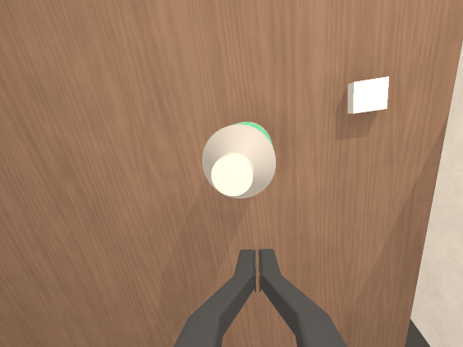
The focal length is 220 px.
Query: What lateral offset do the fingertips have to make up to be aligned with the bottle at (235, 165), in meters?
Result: Left by 0.015 m.
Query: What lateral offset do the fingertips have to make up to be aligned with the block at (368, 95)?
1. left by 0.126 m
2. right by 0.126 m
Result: 2
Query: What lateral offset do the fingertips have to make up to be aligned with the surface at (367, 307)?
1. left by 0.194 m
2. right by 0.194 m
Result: 2
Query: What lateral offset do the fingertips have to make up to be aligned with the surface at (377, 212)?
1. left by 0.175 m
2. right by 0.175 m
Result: 2
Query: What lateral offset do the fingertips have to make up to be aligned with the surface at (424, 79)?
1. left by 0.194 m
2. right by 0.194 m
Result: 2
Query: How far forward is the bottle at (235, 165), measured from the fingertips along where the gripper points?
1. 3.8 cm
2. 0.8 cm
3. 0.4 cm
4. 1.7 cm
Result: 1
